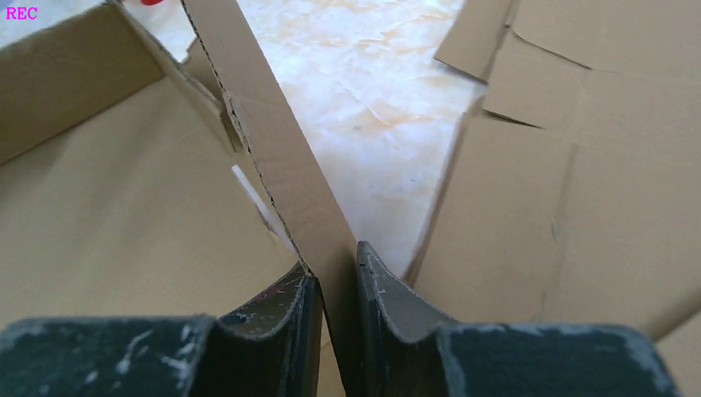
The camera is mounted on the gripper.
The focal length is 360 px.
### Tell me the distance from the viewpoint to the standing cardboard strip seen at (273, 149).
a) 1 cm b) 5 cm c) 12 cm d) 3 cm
c

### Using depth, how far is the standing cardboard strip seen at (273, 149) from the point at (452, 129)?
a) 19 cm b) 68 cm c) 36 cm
a

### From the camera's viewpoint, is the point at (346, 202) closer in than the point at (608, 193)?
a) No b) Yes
a

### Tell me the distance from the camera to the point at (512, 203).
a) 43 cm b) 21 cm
b

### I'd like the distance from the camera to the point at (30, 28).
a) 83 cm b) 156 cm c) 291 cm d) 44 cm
d

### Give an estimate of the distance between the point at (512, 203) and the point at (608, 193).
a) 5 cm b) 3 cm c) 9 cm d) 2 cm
a

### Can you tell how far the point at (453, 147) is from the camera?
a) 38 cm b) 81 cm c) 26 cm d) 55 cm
c

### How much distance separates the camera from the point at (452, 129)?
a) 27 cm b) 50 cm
a

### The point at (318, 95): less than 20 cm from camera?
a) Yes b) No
b

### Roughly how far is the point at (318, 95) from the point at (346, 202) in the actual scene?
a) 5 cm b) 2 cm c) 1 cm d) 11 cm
d

